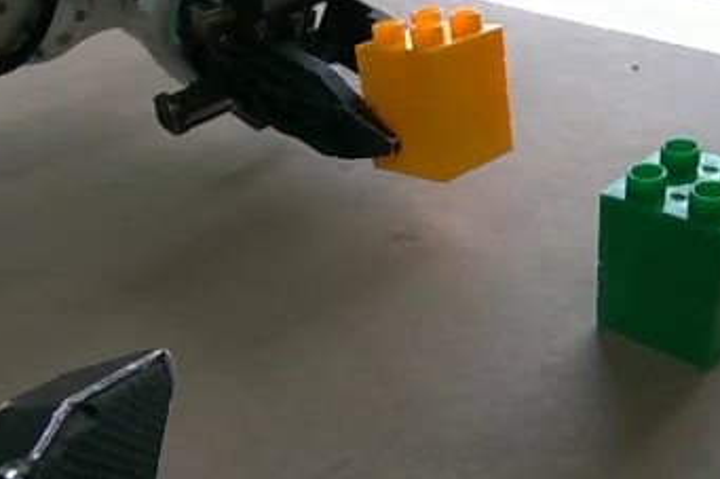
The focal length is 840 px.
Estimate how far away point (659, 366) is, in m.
0.200
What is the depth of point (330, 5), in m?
0.298
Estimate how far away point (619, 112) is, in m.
0.307
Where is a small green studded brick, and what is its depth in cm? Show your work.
Position in the image: (689, 226)
Opposite edges: (660, 349), (707, 153)
Span in the image = √((707 - 660)² + (349 - 153)²) = 202 px
Physical span ≈ 4.9 cm
Depth = focal length × physical span / span in the image = 840 × 4.9 / 202 = 20.4 cm
